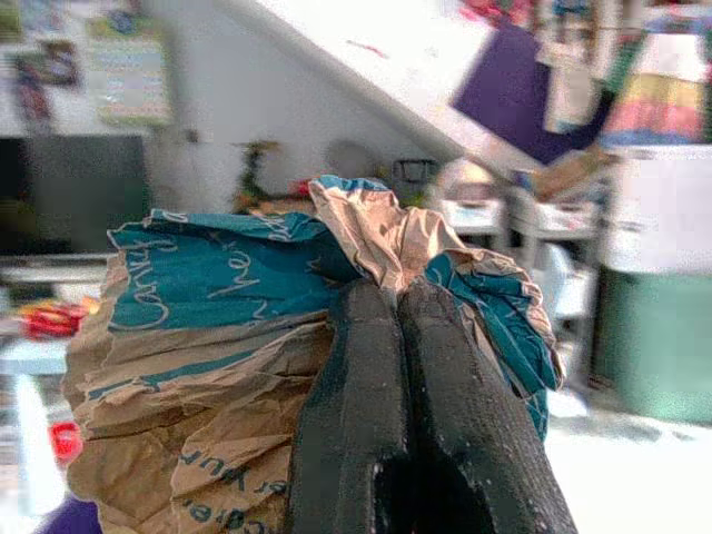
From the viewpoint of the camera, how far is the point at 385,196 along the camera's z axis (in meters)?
0.126

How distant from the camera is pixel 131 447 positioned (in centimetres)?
9.1

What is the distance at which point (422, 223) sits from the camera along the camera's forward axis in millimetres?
113

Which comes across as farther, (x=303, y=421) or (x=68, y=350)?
(x=68, y=350)

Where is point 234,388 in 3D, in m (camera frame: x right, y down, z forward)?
(-0.025, 0.025, 0.093)

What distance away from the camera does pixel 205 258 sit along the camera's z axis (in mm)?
111

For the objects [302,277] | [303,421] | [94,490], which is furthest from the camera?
[302,277]

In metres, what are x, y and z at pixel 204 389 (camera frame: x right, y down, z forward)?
(-0.031, 0.025, 0.093)

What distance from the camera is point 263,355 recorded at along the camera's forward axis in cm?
9.5

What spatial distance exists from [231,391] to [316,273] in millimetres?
35

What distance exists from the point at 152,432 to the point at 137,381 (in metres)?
0.011

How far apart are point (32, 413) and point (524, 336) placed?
1.227m

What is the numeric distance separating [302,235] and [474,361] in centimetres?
6.0

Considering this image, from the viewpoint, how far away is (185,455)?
8.5 cm

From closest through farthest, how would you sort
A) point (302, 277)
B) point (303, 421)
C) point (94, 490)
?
point (303, 421) < point (94, 490) < point (302, 277)

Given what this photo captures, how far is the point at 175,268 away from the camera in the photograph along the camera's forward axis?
0.358 feet

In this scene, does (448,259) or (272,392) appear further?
(448,259)

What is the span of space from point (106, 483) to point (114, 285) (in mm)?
44

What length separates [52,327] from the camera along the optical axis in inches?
41.15

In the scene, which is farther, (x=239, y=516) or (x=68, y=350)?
(x=68, y=350)

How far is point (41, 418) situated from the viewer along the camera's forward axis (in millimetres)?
1028

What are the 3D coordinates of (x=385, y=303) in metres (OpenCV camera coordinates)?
(0.005, 0.007, 0.087)

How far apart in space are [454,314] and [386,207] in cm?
4.8
